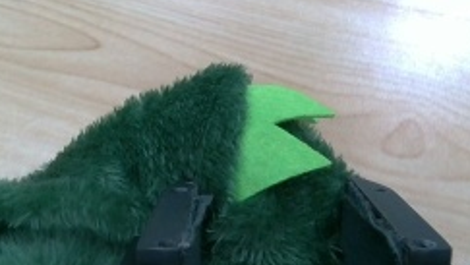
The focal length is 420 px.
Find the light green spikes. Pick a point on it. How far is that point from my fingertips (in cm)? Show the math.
Where the fingertips would meet: at (274, 215), depth ≈ 11.2 cm
Light green spikes: at (277, 142), depth ≈ 9.9 cm
Ahead = object depth - fingertip depth = 9.9 - 11.2 = -1.3 cm
Right of the fingertips ≈ 0.0 cm
Down from the fingertips ≈ -1.8 cm
Distance = sqrt(ahead^2 + right^2 + down^2) = sqrt((-1.3)^2 + 0.0^2 + (-1.8)^2) = 2.2 cm
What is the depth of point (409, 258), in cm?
6.9
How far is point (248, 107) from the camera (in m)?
0.103
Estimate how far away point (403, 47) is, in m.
0.142
